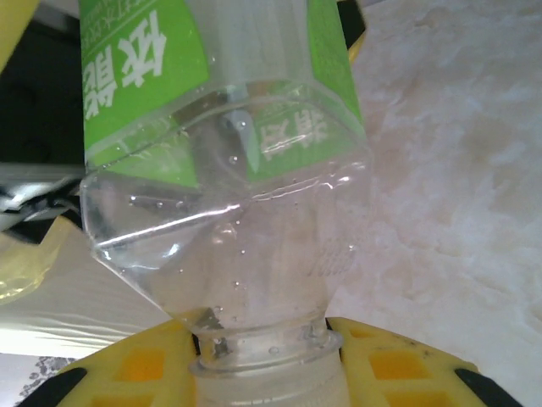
**Question:** When you look at this picture and think about how far things are from the camera, which would you say is nearer, pixel column 400, row 307 or pixel column 415, row 382?
**Answer:** pixel column 415, row 382

**Question:** what is distance of the bottle near column 229, row 195 to the camera
(in inches)
**Answer:** 2.4

**Question:** I'd like the distance from the camera to pixel column 454, row 316. (in inches)
**Answer:** 9.4

**Question:** Does the gap between the lens and pixel column 110, row 167 exceed 1 inch? Return a boolean.
**Answer:** true

